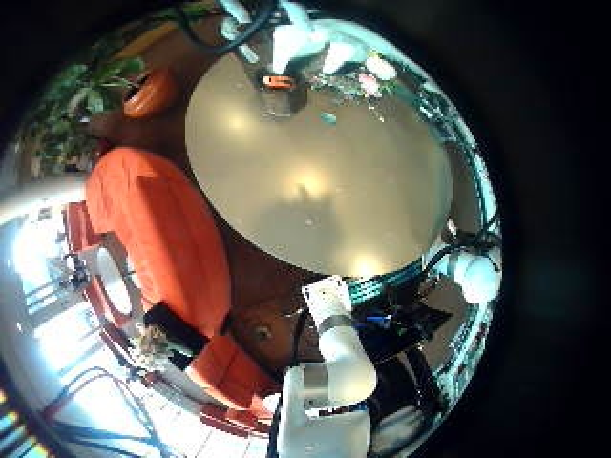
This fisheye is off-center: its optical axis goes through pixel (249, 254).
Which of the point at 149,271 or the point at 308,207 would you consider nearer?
the point at 308,207

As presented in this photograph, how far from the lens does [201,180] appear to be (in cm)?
35.2

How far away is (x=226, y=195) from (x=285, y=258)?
8.57 inches

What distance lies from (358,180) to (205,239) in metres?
0.85

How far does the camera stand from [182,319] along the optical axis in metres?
0.72

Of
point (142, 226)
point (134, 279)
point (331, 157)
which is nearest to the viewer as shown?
point (331, 157)

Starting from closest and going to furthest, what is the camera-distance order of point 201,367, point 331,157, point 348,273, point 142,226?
point 331,157 < point 348,273 < point 142,226 < point 201,367

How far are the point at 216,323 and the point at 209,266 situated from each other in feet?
1.46

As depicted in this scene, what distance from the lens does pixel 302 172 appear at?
278 mm

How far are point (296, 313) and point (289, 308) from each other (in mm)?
93

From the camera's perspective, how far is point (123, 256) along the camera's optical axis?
53.68 inches

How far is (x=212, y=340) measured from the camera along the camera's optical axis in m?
1.18

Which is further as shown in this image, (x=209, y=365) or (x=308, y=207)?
(x=209, y=365)

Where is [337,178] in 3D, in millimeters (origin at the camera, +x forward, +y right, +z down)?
(258, 197, -167)

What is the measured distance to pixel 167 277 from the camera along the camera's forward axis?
0.67 metres

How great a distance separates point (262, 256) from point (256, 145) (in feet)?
2.93

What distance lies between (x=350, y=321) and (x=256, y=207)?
1.134 feet

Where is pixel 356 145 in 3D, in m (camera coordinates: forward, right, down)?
(0.219, 0.247, -0.247)

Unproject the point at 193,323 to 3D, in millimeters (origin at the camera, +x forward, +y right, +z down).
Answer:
(730, -303, 393)

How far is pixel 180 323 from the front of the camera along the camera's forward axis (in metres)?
0.70

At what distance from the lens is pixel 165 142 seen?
43.59 inches

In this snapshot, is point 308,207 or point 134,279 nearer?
point 308,207

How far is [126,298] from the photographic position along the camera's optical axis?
129.8 cm
